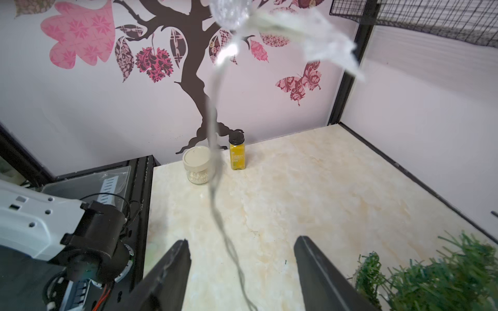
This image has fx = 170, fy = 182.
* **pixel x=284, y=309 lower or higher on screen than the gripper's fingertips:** Lower
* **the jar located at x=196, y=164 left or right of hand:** Left
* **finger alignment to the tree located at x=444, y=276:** Right: 17.6 centimetres, then down: 7.4 centimetres
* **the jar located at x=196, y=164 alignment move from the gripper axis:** Left: 12.8 centimetres, then down: 15.4 centimetres
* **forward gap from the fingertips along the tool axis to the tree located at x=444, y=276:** 3.0 centimetres
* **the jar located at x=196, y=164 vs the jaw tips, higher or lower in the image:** Higher
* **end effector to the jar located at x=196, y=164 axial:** 33.9 centimetres
